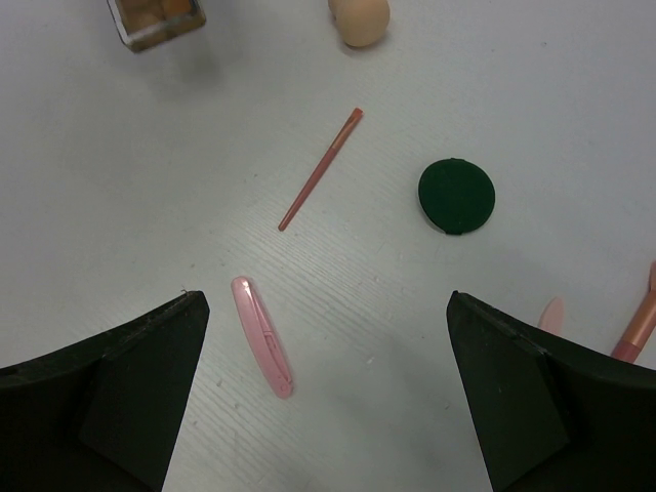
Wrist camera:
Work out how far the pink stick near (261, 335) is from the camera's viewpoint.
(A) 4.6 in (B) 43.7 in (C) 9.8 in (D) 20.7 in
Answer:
(C) 9.8 in
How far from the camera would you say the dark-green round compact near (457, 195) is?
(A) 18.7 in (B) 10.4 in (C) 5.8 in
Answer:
(B) 10.4 in
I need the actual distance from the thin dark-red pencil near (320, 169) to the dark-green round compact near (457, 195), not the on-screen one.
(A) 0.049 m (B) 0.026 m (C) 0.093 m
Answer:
(C) 0.093 m
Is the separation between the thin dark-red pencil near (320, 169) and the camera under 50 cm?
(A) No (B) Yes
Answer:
(B) Yes
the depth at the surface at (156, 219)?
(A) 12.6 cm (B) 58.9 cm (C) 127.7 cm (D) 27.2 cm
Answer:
(D) 27.2 cm
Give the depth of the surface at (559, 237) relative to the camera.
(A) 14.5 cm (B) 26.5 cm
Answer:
(B) 26.5 cm
